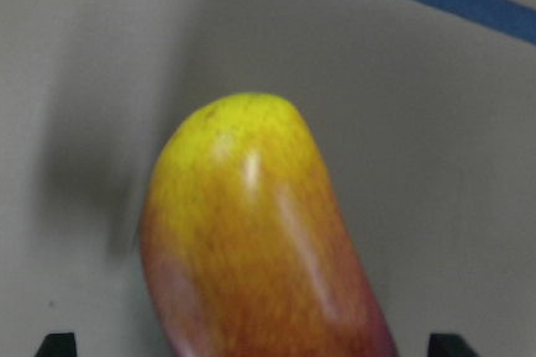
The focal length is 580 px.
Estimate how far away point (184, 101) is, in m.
0.196
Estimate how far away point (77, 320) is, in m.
0.212
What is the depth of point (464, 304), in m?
0.210
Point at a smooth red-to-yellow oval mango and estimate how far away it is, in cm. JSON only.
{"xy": [268, 298], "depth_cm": 15.0}
